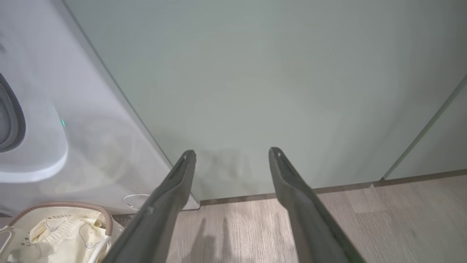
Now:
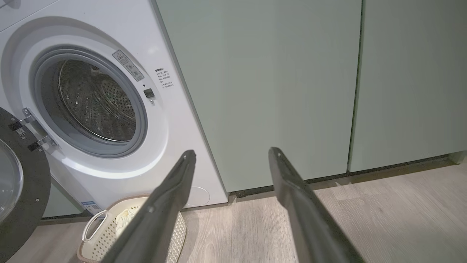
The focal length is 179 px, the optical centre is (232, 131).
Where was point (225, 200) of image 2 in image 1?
[195, 207]
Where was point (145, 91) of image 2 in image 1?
out of view
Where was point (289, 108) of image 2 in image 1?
[339, 79]
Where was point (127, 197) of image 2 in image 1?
[40, 205]
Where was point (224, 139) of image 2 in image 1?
[184, 135]
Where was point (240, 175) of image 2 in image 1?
[218, 185]
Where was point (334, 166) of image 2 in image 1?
[368, 173]
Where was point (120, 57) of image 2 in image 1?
out of view
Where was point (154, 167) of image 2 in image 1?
[61, 172]
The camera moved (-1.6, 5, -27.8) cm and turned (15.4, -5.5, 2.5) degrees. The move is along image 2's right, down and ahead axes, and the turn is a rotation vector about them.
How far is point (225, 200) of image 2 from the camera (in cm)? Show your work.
Match in image 1: (195, 207)
Lens distortion: small
Corrected for the turn = (195, 207) rotated by (-15.4, 5.5, -2.5) degrees = (213, 273)
Parallax in y = 273 - 200 = 73 px
Pixels from centre = 273 - 131 = 142 px
Depth = (focal length * move down - pixels from centre * move ahead) / parallax = (179 * 5 - 142 * (-27.8)) / 73 = (895 - (-3947.6)) / 73 = 4842.6 / 73 = 66.3 cm
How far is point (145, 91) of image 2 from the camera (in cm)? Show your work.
Match in image 1: out of view, so can't triangulate
Depth ~ 46.2 cm
